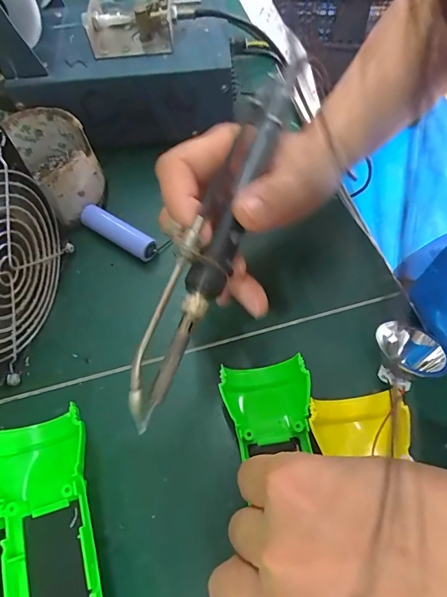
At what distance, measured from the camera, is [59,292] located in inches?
11.80

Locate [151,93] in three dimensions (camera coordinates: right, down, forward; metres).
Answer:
(-0.057, -0.162, 0.320)

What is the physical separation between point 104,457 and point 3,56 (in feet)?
0.946

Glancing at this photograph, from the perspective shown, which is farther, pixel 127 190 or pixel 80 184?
pixel 127 190

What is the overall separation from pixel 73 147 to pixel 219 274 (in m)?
0.227

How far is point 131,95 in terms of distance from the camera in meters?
0.320

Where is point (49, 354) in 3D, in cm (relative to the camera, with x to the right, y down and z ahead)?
(-12.1, 3.9, 28.1)

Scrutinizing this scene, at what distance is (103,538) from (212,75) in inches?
12.64

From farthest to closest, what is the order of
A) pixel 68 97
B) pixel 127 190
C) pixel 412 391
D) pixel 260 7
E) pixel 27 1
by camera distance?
pixel 260 7, pixel 127 190, pixel 68 97, pixel 27 1, pixel 412 391

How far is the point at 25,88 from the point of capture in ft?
1.012

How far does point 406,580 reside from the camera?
12.5cm

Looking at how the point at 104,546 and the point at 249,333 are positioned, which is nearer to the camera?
the point at 104,546

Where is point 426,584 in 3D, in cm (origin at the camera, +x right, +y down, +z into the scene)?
(6.1, 8.7, 12.3)

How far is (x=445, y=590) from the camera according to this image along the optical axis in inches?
4.76

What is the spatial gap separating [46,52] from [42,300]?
200mm

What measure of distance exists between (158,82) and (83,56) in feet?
0.224

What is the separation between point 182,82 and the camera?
313mm

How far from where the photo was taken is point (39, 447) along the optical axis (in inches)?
8.89

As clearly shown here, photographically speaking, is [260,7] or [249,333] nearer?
[249,333]

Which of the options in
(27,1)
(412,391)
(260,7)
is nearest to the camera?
(412,391)

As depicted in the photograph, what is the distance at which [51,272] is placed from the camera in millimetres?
287

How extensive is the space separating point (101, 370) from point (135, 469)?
0.226ft

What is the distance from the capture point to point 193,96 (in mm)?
326
